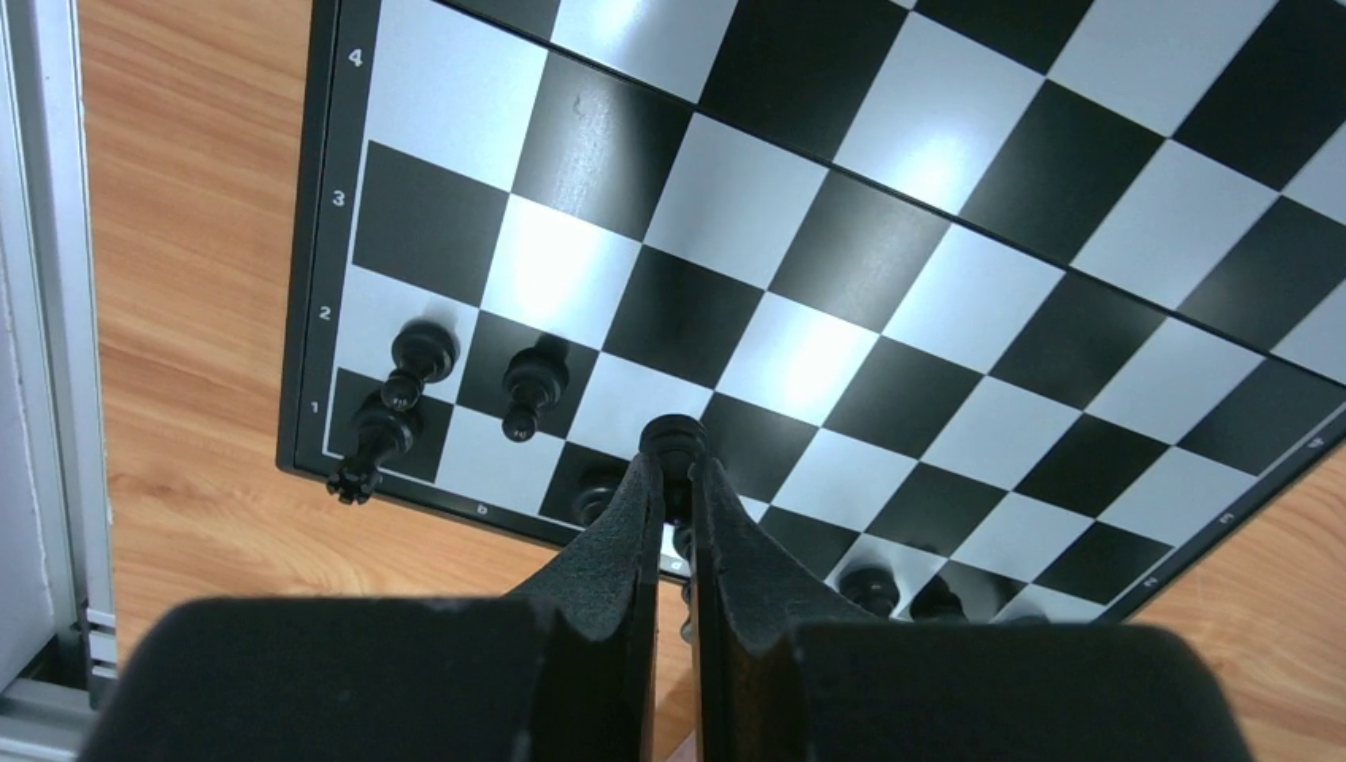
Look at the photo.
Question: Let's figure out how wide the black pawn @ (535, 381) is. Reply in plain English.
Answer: The breadth of the black pawn @ (535, 381) is about 14 mm.

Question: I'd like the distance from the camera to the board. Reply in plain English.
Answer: The camera sees the board at a depth of 157 mm.

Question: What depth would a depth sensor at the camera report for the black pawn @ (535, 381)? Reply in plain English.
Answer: From the look of it, the black pawn @ (535, 381) is 174 mm from the camera.

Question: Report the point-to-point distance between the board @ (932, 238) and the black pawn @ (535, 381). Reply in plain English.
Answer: The Euclidean distance from the board @ (932, 238) to the black pawn @ (535, 381) measures 101 mm.

